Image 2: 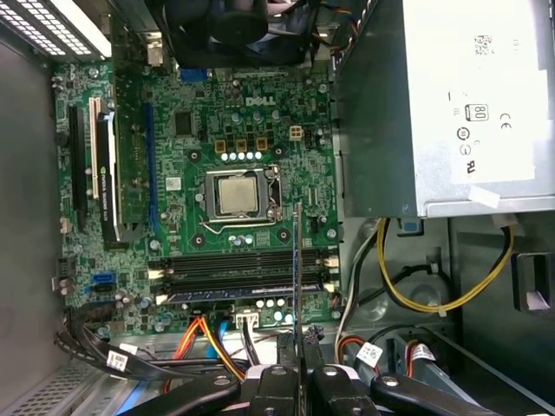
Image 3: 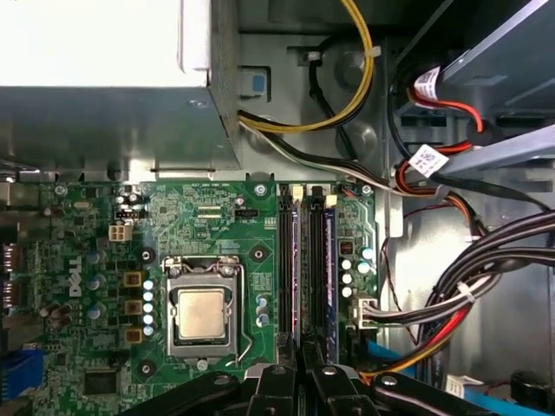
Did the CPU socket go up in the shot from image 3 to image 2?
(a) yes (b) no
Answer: (a)
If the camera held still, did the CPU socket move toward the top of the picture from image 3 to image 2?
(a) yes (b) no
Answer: (a)
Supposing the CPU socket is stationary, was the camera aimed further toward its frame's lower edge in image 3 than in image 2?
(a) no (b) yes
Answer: (a)
